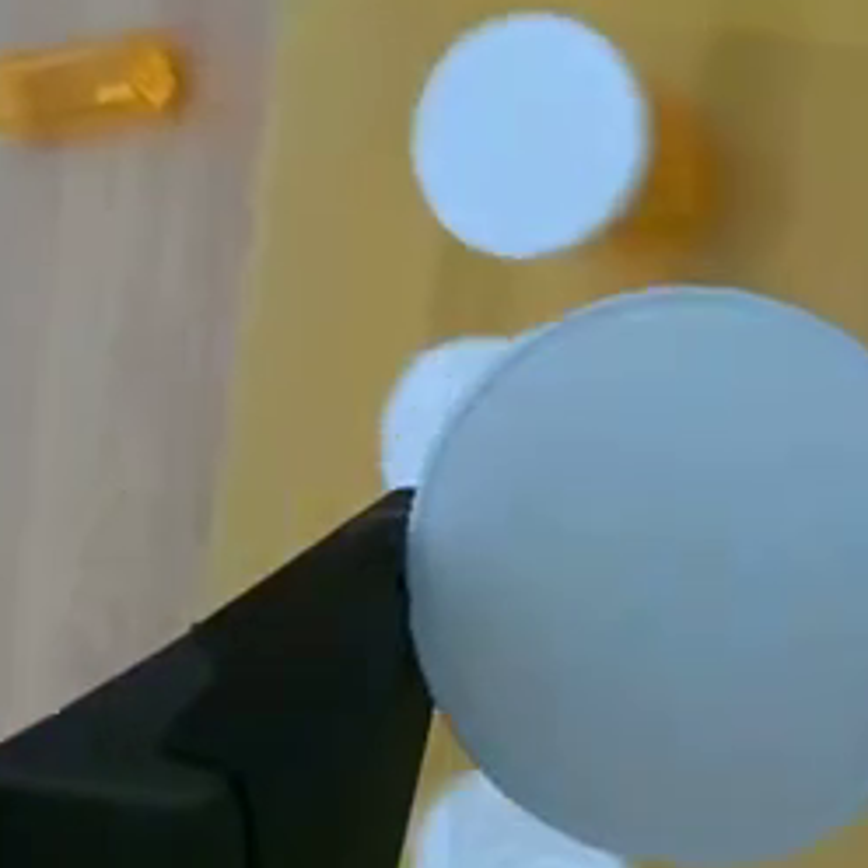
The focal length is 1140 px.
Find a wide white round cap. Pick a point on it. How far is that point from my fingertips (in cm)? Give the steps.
Where the fingertips would meet: at (678, 545), depth ≈ 11.0 cm
Wide white round cap: at (691, 523), depth ≈ 8.9 cm
Forward = object depth − fingertip depth = 8.9 − 11.0 = -2.1 cm
Right of the fingertips ≈ -0.1 cm
Down from the fingertips ≈ -0.5 cm
Distance = √(forward² + right² + down²) = √((-2.1)² + (-0.1)² + (-0.5)²) = 2.2 cm
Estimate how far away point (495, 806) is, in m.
0.212
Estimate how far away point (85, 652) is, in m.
0.332
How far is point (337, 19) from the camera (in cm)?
29.5
